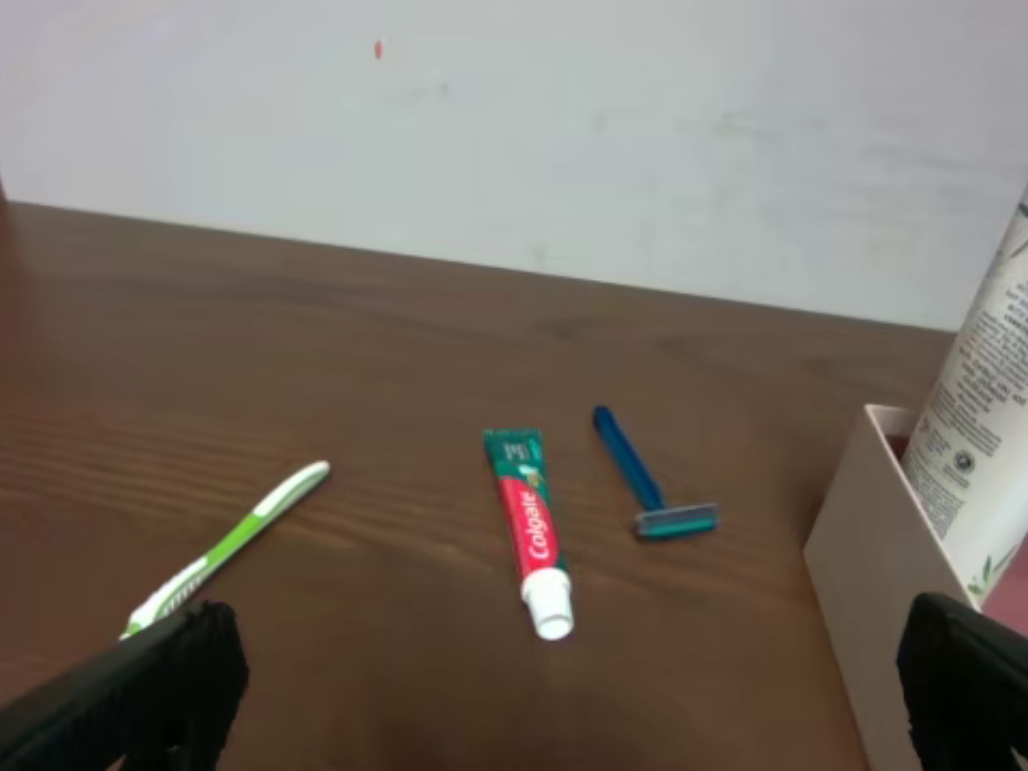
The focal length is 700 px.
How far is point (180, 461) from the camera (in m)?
0.367
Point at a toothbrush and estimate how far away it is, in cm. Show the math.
Position in the image: (285, 491)
Opposite edges: (120, 639), (325, 462)
Size in pixels = √((325 − 120)² + (639 − 462)²) = 271 px
Physical size ≈ 12.0 cm
Depth = focal length × physical size ÷ size in pixels = 700 × 12.0 ÷ 271 = 31.0 cm
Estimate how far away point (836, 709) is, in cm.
28.1
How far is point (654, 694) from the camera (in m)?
0.278
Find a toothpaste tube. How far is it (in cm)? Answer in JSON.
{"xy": [515, 442], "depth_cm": 39.4}
